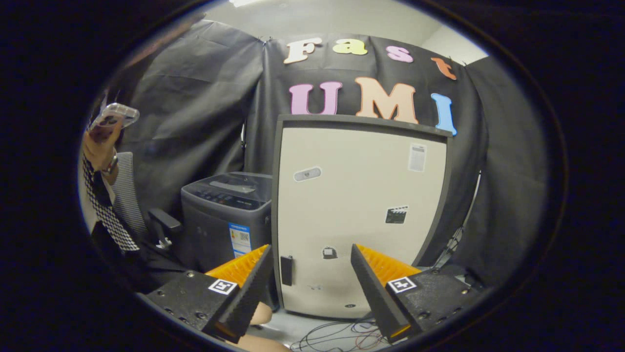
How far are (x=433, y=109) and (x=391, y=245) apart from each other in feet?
2.86

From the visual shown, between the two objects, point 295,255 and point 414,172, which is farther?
point 295,255

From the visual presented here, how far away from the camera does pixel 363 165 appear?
257 mm

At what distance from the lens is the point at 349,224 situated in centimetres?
27.3

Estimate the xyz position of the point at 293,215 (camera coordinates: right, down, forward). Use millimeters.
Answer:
(-43, 72, 297)

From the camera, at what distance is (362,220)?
26.8 cm

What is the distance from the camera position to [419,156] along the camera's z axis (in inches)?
9.29

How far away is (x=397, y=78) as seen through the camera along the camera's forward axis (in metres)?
0.62

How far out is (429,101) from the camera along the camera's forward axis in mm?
613

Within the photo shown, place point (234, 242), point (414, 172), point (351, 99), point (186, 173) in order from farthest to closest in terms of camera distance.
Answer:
1. point (351, 99)
2. point (186, 173)
3. point (234, 242)
4. point (414, 172)

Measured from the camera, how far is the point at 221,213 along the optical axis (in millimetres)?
384

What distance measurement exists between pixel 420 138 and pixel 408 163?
5.8 centimetres

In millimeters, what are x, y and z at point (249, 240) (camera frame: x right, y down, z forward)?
(-180, 180, 384)

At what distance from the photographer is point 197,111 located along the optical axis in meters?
0.51

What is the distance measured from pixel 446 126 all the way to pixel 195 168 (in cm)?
135.2

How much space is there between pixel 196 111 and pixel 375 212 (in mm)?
819

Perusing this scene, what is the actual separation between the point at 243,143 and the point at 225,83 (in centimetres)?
43.9

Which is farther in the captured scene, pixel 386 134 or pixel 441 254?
pixel 441 254

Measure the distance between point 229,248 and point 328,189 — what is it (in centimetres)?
38.7

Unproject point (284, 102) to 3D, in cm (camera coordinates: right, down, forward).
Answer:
(-17.8, -52.9, 80.5)

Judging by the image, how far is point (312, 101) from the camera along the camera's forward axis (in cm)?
77.8

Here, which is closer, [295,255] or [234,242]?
[295,255]

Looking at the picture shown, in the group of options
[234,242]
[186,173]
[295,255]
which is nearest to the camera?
[295,255]
